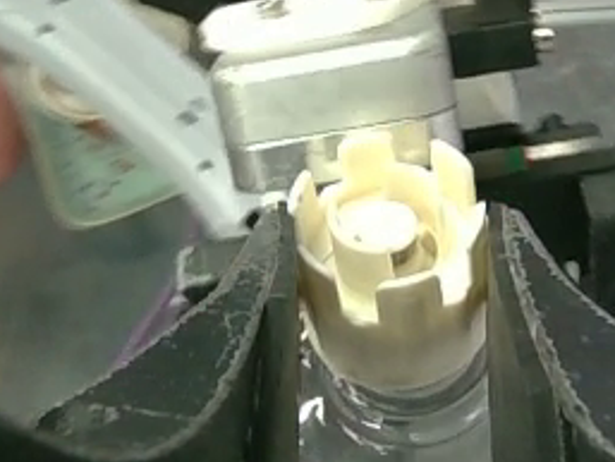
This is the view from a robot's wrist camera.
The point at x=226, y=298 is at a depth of 10.9 cm.
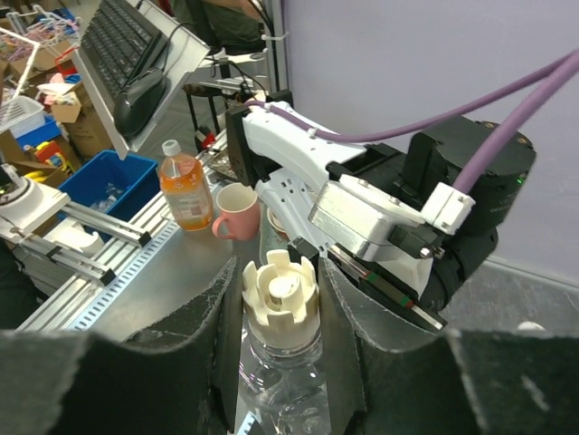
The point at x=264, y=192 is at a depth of 49.7 cm.
